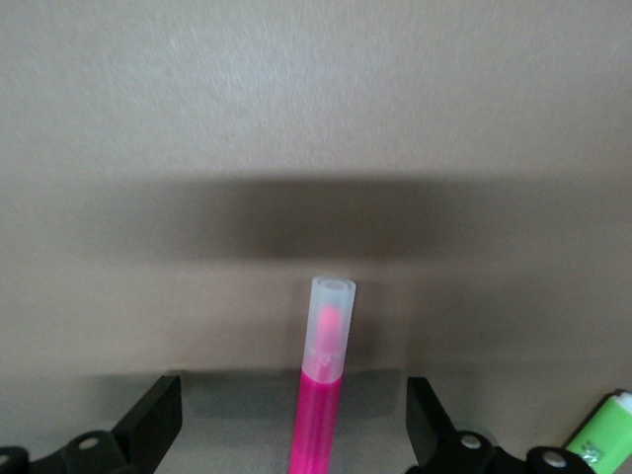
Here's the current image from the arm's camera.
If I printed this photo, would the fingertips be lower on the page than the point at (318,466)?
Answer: no
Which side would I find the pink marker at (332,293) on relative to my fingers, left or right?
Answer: right
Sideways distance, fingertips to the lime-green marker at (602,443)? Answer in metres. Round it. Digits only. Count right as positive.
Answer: 0.12
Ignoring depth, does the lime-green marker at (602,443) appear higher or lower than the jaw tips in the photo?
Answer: lower
